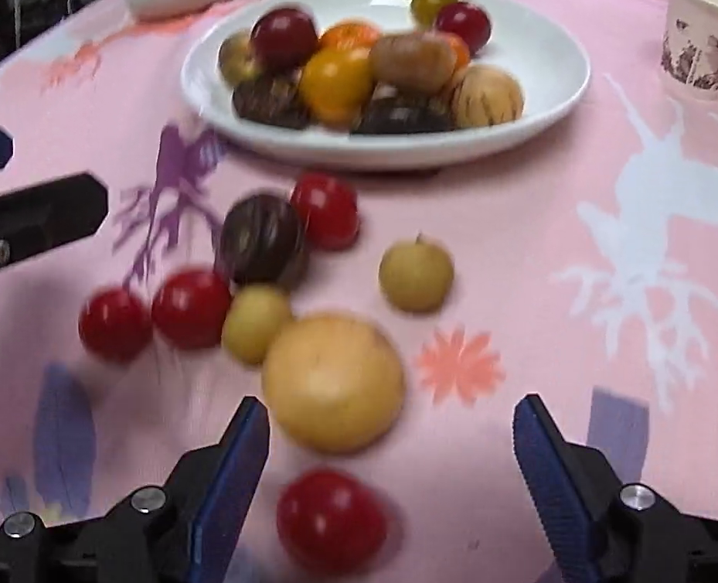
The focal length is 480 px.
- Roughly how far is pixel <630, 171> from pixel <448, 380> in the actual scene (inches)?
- Approx. 6.3 in.
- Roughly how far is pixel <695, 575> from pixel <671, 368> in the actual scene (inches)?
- Approx. 4.5 in.
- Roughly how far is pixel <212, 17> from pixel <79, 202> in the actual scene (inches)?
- Approx. 14.0 in.
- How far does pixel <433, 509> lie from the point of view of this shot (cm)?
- Approx. 13.7 cm.
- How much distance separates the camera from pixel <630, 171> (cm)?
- Approx. 22.1 cm.
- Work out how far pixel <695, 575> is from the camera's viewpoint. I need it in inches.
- Approx. 2.2 in.
